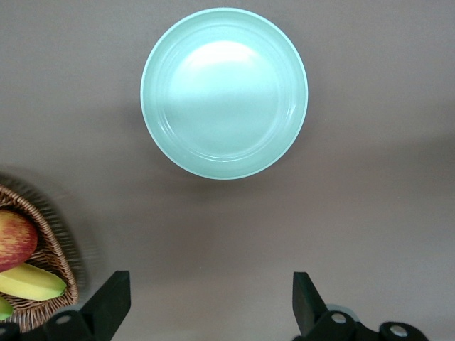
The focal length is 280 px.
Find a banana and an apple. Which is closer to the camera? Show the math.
Banana: at (32, 282), depth ≈ 36.3 cm
Apple: at (15, 241), depth ≈ 32.4 cm
Comparison: 32.4 < 36.3
Answer: apple
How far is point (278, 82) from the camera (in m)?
0.341
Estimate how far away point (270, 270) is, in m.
0.453
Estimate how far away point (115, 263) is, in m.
0.418
